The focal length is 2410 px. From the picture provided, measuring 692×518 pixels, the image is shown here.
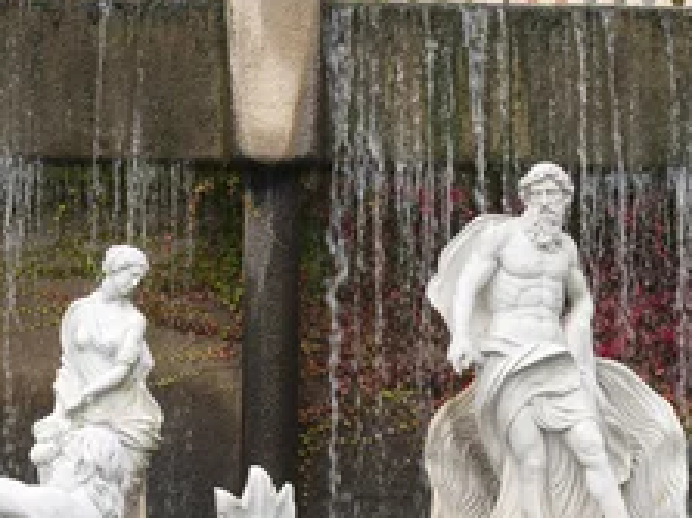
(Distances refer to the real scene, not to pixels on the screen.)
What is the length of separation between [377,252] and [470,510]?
299cm

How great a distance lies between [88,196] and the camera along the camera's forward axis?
624 inches

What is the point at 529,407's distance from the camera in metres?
12.6

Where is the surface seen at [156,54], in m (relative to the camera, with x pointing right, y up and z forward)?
(-1.22, 1.32, 15.60)

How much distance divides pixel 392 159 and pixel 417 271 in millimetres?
750

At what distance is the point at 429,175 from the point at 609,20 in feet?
5.14

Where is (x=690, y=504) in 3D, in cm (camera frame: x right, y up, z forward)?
(226, -161, 1579)

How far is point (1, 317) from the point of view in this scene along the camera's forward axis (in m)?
15.9

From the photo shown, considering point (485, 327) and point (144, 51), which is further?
point (144, 51)

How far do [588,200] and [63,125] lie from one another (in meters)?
3.43

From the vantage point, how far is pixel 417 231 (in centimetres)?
1576

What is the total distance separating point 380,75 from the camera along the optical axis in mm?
15698

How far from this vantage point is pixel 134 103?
15607 mm

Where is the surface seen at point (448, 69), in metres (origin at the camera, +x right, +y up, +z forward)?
(0.67, 1.24, 15.71)

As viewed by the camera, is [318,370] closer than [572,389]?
No

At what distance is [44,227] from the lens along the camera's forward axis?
52.0 ft

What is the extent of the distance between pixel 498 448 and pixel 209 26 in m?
4.16

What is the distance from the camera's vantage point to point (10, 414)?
15937 mm

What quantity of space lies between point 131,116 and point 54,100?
51 centimetres

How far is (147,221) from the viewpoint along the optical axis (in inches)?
623

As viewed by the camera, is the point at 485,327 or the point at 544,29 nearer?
the point at 485,327
